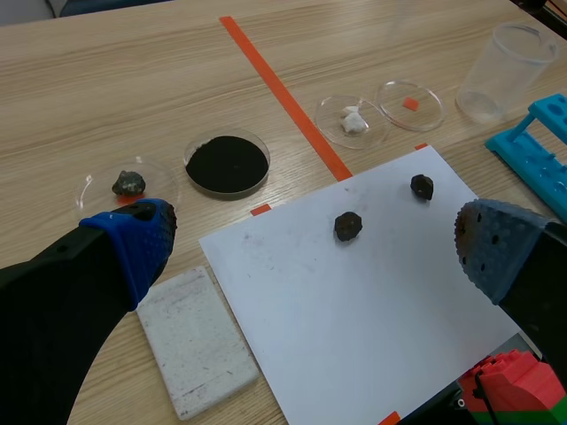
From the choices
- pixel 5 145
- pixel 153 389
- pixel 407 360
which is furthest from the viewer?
pixel 5 145

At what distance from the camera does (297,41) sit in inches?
19.76

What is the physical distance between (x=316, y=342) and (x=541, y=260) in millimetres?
228

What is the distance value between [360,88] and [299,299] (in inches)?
12.00

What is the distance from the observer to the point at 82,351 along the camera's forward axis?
0.257 feet

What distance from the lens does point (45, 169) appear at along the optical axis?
341 mm

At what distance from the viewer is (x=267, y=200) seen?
1.158 feet

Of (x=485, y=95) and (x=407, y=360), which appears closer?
(x=407, y=360)

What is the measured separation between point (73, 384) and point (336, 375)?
232 mm

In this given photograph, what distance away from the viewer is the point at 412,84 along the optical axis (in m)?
0.482

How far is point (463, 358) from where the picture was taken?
0.292 metres

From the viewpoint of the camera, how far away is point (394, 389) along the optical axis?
10.73 inches

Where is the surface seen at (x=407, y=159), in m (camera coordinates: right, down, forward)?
(0.140, -0.069, 0.406)

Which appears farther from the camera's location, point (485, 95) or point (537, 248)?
point (485, 95)

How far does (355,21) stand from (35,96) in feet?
1.502

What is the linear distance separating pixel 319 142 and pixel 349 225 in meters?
0.120

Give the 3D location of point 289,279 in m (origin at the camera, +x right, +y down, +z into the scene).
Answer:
(0.002, 0.054, 0.310)

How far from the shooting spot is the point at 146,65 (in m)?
0.437

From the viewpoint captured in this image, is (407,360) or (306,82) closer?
(407,360)

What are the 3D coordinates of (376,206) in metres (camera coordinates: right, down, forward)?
(0.093, -0.013, 0.364)

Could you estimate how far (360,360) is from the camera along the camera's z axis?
0.921 ft

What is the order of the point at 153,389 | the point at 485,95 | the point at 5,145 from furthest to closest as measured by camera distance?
the point at 485,95
the point at 5,145
the point at 153,389

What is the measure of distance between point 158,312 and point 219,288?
53 mm
